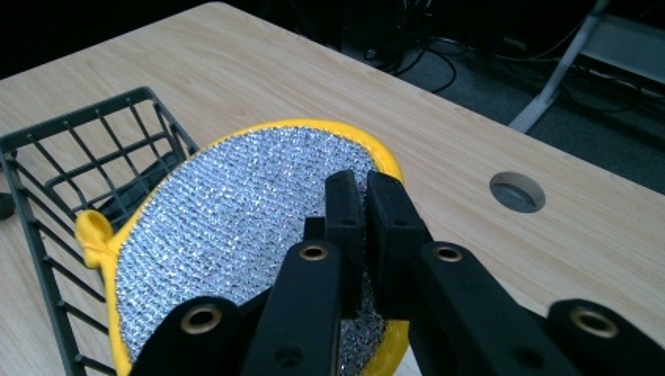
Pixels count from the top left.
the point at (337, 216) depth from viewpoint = 8.3 cm
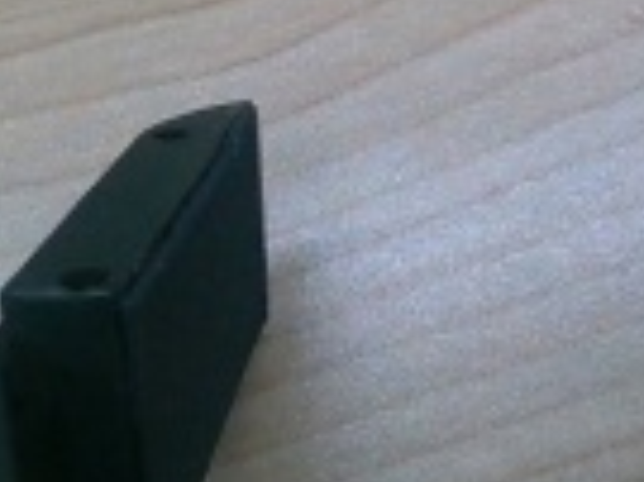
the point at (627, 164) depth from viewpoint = 11.8 cm
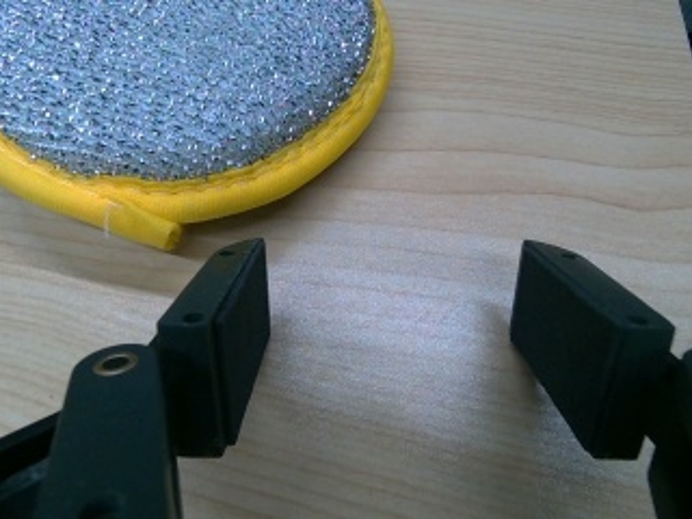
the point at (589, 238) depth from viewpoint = 12.1 cm
